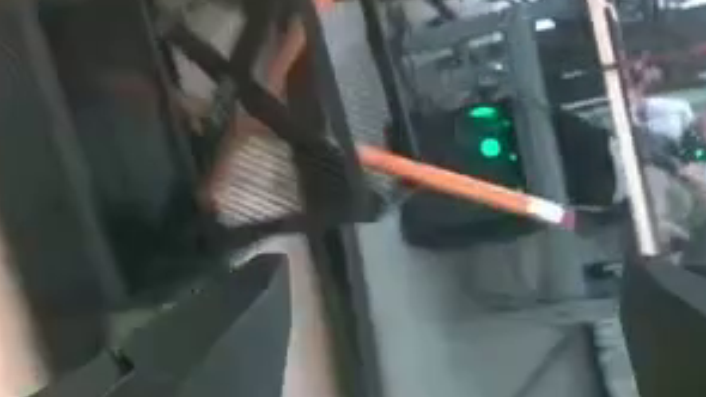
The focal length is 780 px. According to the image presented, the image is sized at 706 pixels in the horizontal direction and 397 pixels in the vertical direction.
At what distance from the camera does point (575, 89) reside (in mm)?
2943

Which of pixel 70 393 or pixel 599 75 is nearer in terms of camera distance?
pixel 70 393

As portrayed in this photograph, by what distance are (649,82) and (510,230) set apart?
108.9 cm

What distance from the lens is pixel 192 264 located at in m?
0.270

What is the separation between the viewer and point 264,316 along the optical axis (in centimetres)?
9.0

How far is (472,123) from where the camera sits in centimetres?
277.9

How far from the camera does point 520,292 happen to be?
3000mm

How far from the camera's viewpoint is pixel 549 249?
282.9 cm

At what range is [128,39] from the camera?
0.267 metres

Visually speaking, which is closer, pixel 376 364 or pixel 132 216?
pixel 132 216

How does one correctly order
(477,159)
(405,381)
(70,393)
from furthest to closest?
(477,159) > (405,381) > (70,393)

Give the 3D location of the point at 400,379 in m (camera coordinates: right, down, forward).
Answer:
(0.153, 0.557, 2.433)

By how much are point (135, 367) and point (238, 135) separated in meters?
0.206

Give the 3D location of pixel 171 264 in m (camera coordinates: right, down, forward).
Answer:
(-0.061, 0.022, 0.266)

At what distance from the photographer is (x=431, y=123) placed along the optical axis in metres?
2.818

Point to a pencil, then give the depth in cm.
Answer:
[443, 182], 27.8 cm

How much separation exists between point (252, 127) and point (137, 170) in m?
0.043

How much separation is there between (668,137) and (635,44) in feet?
1.404
